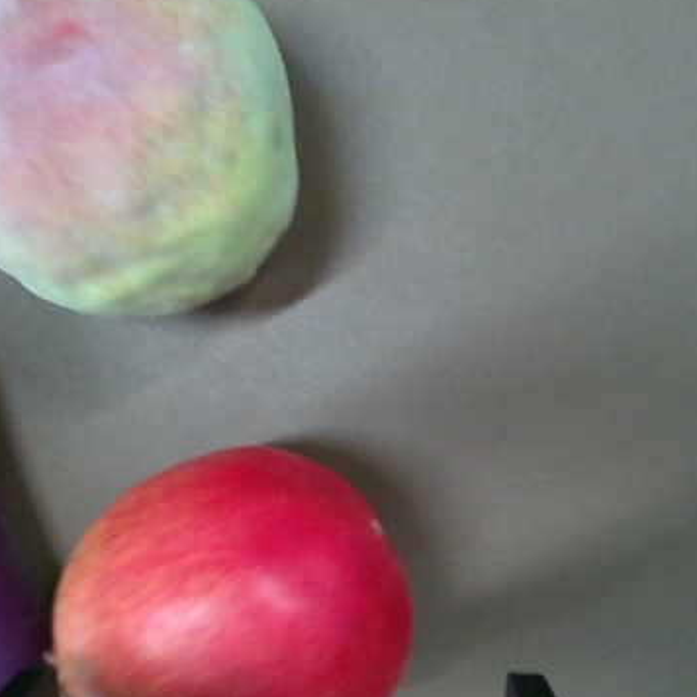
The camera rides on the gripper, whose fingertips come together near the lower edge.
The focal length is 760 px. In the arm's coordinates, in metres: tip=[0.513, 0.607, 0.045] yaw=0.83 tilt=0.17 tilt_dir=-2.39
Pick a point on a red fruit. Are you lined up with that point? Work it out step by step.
Red fruit: at (232, 619)
Where the gripper would land: (289, 688)
Error right in the picture ≈ -0.009 m
Error up in the picture ≈ 0.020 m
Picture right, in the arm's axes = (cos(yaw), sin(yaw)) = (cos(0.83), sin(0.83)) = (0.675, 0.738)
Picture up, in the arm's axes = (-sin(yaw), cos(yaw)) = (-0.738, 0.675)
Move = error right * picture right + error up * picture up = -0.009 * (0.675, 0.738) + 0.020 * (-0.738, 0.675) = (-0.021, 0.007) m
Goal = tip + move = (0.513, 0.607) + (-0.021, 0.007) = (0.492, 0.614) m
Distance to move = sqrt((-0.021)^2 + 0.007^2) = 0.022 m
Lined up (within 0.02 m)? 0.022 >= 0.02, so no
